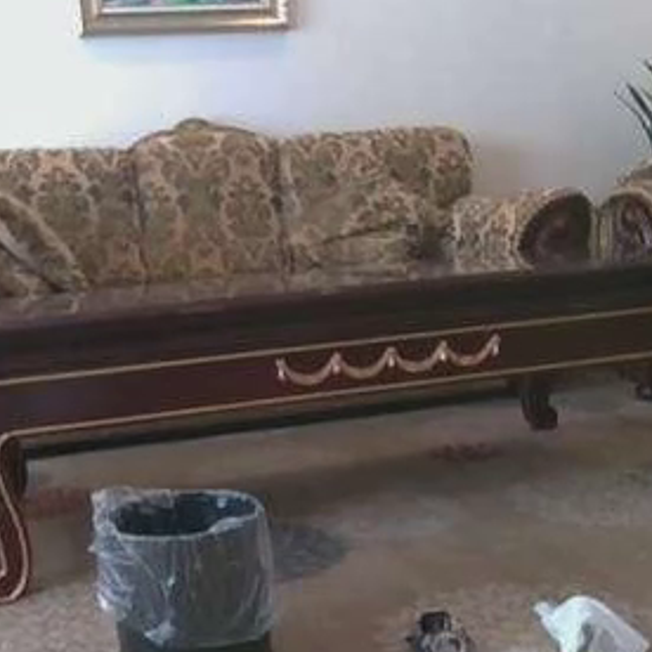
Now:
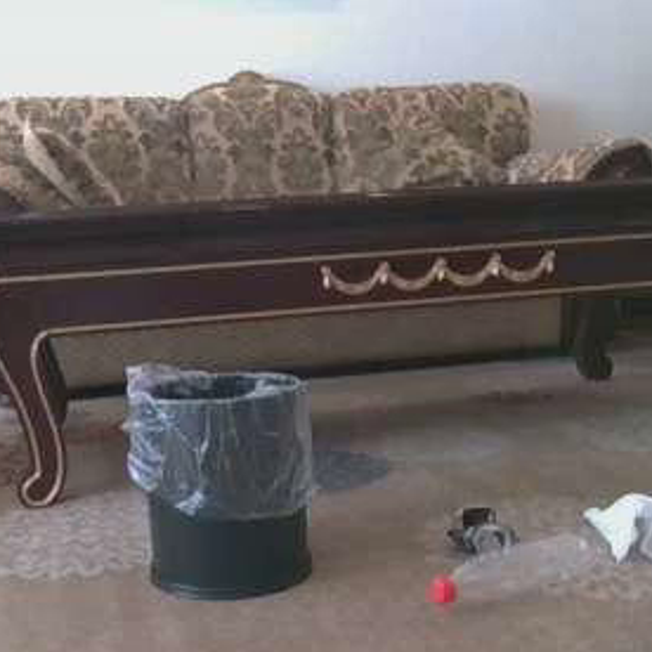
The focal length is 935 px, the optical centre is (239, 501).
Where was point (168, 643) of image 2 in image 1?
out of view
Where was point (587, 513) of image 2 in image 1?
[537, 608]
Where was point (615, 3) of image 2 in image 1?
[550, 44]
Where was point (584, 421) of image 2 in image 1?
[532, 484]
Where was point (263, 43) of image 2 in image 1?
[208, 86]
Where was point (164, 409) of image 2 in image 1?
[130, 545]
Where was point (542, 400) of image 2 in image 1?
[491, 456]
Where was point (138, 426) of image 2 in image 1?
[105, 556]
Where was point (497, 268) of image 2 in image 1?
[444, 353]
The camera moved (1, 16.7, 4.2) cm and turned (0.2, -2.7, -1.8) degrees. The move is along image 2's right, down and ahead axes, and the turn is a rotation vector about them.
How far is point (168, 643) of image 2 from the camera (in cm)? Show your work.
Match in image 1: out of view, so can't triangulate
Depth ≈ 107.4 cm
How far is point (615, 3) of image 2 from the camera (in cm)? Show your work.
Match in image 1: (550, 44)
Lens distortion: too large to triangulate
Depth ≈ 365.5 cm
